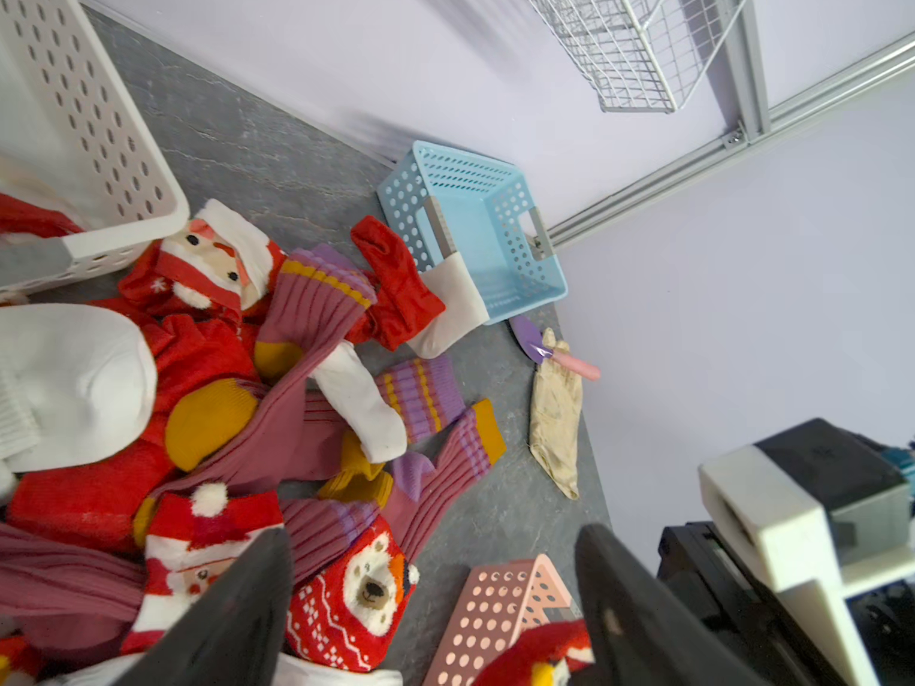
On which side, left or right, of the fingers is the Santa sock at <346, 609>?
left

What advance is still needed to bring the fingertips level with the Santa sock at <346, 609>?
9.9 centimetres

